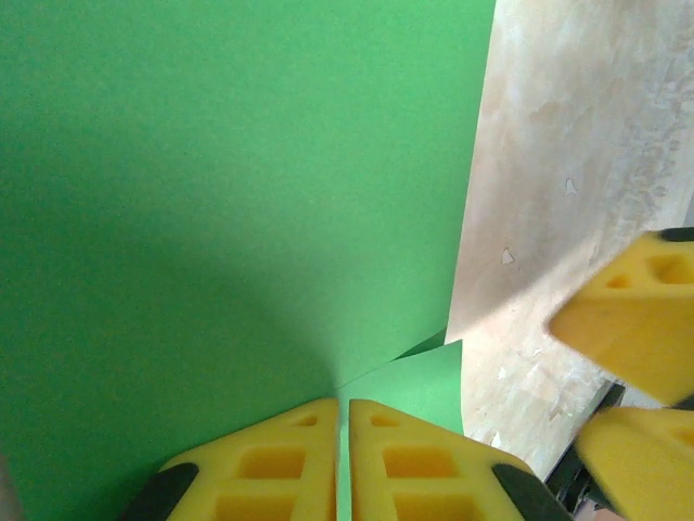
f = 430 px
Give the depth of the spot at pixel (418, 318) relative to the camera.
The distance between the lens and the spot at pixel (418, 318) is 0.110m.
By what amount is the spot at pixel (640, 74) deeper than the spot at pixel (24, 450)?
From the viewpoint, the spot at pixel (640, 74) is farther than the spot at pixel (24, 450) by approximately 0.143m.
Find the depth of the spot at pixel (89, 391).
Seen from the camera, the spot at pixel (89, 391) lies at a depth of 0.055m.
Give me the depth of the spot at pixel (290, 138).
The spot at pixel (290, 138) appears at a camera distance of 0.067m.
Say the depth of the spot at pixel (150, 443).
The spot at pixel (150, 443) lies at roughly 0.064m from the camera.
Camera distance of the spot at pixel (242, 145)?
Looking through the camera, the spot at pixel (242, 145) is about 0.061m away.
